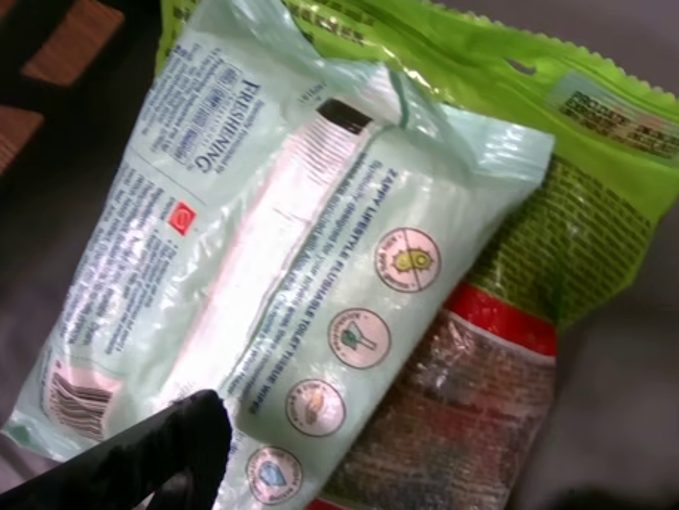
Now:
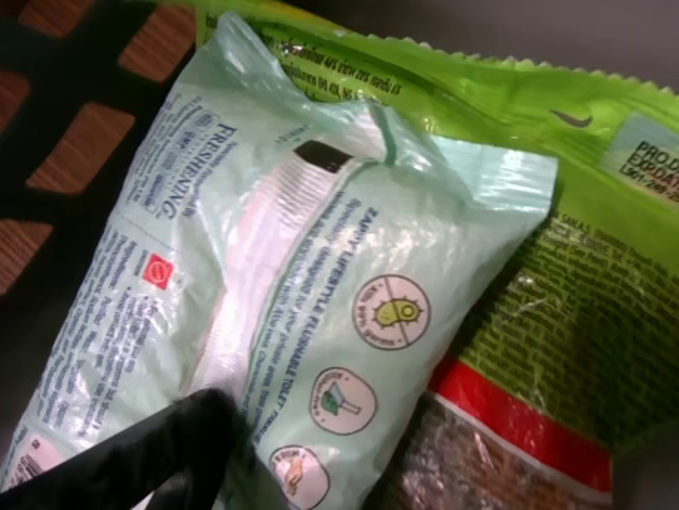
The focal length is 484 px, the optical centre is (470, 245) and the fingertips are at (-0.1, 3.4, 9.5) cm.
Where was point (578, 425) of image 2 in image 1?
[531, 308]
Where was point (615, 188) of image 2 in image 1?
[559, 123]
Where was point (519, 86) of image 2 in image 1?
[476, 37]
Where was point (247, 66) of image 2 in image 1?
[257, 13]
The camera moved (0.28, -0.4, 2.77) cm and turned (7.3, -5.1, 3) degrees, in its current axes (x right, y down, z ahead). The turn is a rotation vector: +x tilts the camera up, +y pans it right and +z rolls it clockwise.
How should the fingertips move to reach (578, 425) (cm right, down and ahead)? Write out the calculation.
Match in image 1: (531, 308)
Lens distortion: small
With the camera's turn undone = (531, 308) rotated by (-7.3, 5.1, -3) degrees = (583, 369)
Shift in y = 369 - 425 = -56 px
Pixels from centre = 369 - 245 = 124 px
Depth = (focal length · move down - pixels from centre · move ahead) / shift = (484 · (-0.4) - 124 · 2.77) / (-56) = (-193.6 - 343.48) / (-56) = -537.08 / (-56) = 9.6 cm
Right of the camera = (x - centre x) · depth / focal length = (578 - 470) · 9.6 / 484 = 2.1 cm
Down from the camera = (y - centre y) · depth / focal length = (425 - 245) · 9.6 / 484 = 3.6 cm
From the fingertips = (right, down, depth) - fingertips = (2.1, 3.6, 9.6) - (-0.1, 3.4, 9.5) = (2.2, 0.2, 0.1) cm
Would the fingertips close on that exact spot? maybe
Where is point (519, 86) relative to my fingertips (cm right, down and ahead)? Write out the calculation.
Match in image 1: (476, 37)
Lens distortion: small, but the point shifts too little to triangulate reliably
Estimated depth ≈ 10.6 cm
Right of the camera = (x - centre x) · depth / focal length = (519 - 470) · 10.6 / 484 = 1.1 cm
Down from the camera = (y - centre y) · depth / focal length = (86 - 245) · 10.6 / 484 = -3.5 cm
From the fingertips = (right, down, depth) - fingertips = (1.1, -3.5, 10.6) - (-0.1, 3.4, 9.5) = (1.2, -6.9, 1.1) cm
Would the fingertips close on that exact spot? no
